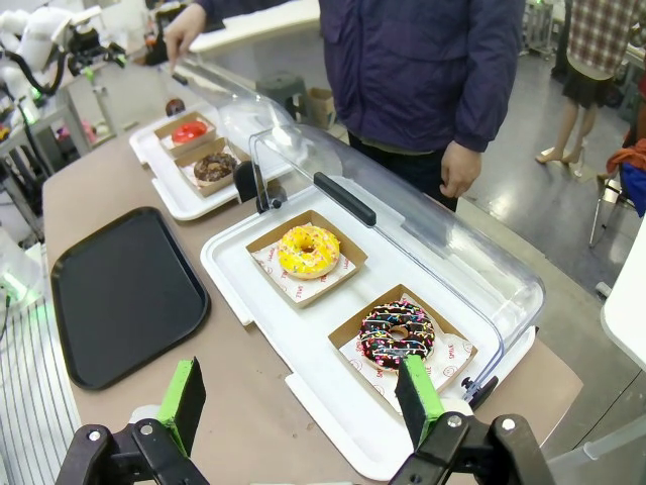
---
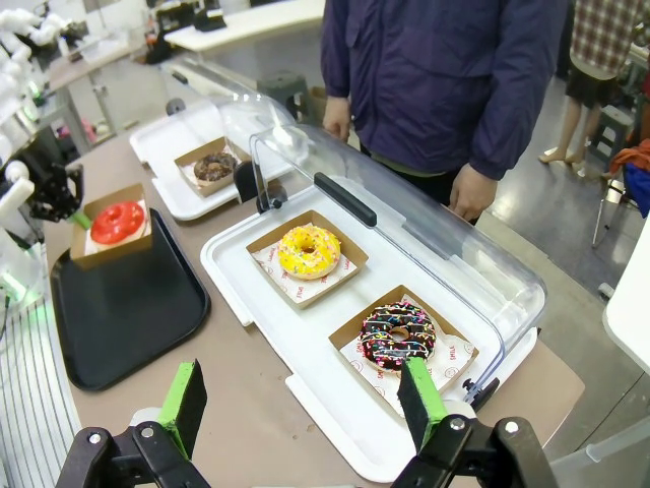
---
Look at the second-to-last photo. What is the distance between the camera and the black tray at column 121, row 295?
approximately 549 mm
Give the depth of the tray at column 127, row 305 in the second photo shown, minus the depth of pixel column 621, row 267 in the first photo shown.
-937 mm
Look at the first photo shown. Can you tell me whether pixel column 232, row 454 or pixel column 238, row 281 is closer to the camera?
pixel column 232, row 454
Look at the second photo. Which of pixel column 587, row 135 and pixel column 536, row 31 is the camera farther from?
pixel column 587, row 135
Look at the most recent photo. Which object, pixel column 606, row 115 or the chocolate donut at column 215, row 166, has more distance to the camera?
pixel column 606, row 115
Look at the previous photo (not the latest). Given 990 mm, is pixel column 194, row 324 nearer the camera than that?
yes
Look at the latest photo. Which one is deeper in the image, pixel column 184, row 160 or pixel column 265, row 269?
pixel column 184, row 160
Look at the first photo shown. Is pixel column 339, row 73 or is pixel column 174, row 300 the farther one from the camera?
pixel column 339, row 73
